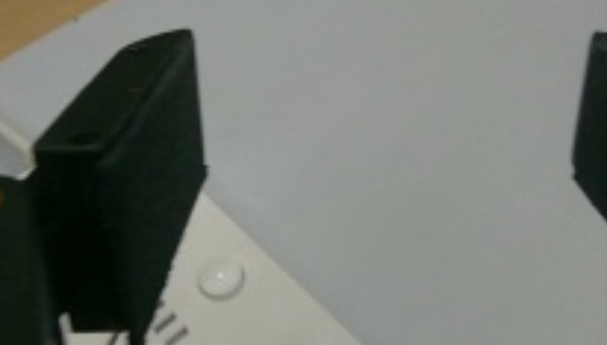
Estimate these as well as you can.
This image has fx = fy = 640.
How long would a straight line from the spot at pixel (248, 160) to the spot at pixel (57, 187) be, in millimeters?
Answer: 210 mm.
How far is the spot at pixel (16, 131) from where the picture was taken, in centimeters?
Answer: 28.1 cm.
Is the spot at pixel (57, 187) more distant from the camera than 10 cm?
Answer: No.
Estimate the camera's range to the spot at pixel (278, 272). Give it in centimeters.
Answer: 21.7 cm.
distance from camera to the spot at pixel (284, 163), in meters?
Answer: 0.283 m.
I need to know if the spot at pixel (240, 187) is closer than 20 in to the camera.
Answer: Yes.
